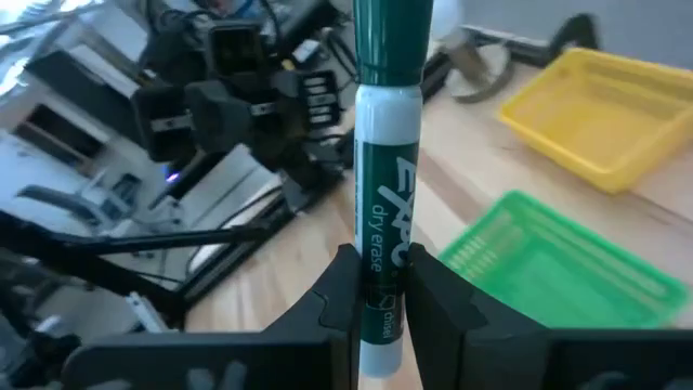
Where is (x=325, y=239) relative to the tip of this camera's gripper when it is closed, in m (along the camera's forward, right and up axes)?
(0.441, -0.047, -0.049)

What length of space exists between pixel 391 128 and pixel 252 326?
52.5 cm

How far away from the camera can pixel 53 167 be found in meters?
3.40

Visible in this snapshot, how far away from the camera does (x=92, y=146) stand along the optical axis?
3.84 m

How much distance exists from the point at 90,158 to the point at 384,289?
4675 millimetres

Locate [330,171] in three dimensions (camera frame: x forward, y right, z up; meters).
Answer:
(0.622, -0.031, 0.045)

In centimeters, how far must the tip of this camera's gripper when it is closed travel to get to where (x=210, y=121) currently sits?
23.1

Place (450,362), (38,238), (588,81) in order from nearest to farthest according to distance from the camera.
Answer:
(450,362) < (588,81) < (38,238)

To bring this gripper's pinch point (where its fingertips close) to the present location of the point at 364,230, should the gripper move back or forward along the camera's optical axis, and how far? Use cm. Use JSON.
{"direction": "back", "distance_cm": 1.8}

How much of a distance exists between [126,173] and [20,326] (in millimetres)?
3610

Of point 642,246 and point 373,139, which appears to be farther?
point 642,246

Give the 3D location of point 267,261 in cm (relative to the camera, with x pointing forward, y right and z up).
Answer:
(61.0, -14.0, -11.2)

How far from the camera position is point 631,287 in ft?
0.85

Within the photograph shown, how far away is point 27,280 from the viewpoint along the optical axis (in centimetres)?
341.1

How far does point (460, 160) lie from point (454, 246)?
6.94 inches

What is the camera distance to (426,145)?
21.15 inches

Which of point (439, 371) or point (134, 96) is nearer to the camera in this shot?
point (439, 371)

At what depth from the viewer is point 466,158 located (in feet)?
1.55

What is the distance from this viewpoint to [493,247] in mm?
350

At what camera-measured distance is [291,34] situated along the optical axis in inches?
38.10

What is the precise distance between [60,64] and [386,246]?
4142mm

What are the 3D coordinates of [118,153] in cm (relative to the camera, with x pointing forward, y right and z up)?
(394.6, -261.2, 49.8)

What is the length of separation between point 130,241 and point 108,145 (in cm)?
415.5

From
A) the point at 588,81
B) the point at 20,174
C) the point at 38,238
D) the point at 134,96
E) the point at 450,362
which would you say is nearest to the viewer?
the point at 450,362

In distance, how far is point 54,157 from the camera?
361.3 cm

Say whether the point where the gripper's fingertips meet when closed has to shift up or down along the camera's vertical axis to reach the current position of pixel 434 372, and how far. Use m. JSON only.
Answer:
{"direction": "down", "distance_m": 0.019}

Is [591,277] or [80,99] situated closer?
[591,277]
